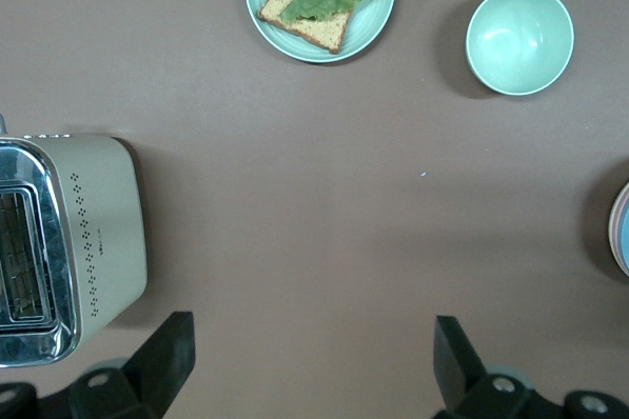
The side-to-side move that centers the gripper on the toaster is 280 millimetres to the left.
The remaining forward travel before the fingers are even with the toaster is 273 millimetres.
